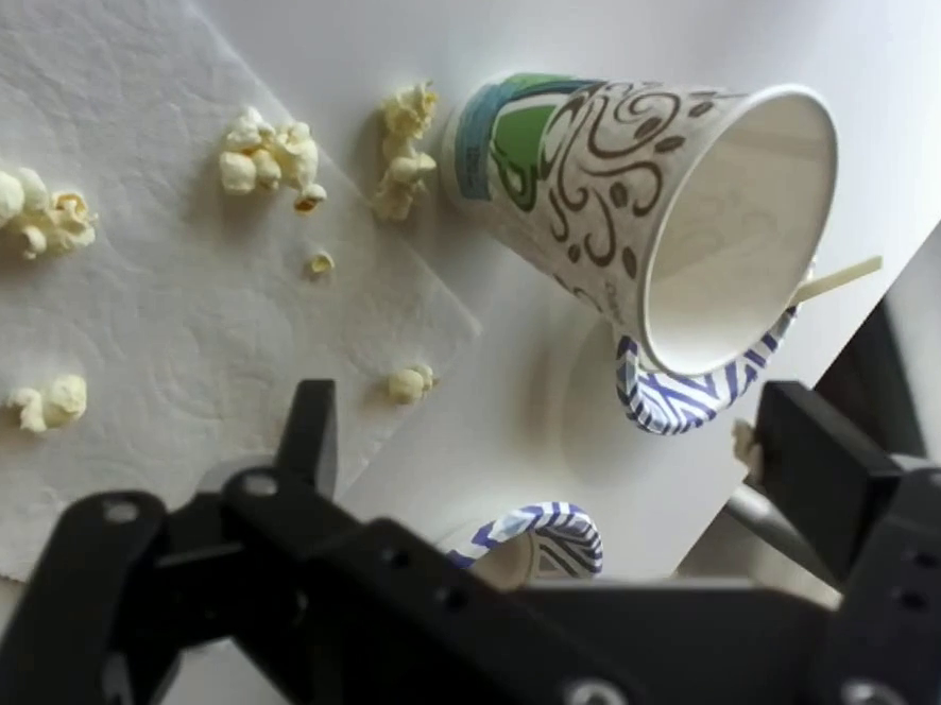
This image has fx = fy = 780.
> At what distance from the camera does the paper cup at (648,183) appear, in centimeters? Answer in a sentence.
I'd say 20.9 centimeters.
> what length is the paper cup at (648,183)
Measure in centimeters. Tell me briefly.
around 11.7 centimeters
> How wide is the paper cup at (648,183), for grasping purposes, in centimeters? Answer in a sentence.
It's about 7.8 centimeters across.
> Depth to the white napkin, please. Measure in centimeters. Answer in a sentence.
Its depth is about 20.6 centimeters.
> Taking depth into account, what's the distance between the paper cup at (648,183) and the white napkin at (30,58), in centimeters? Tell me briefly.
Around 16.8 centimeters, point to point.
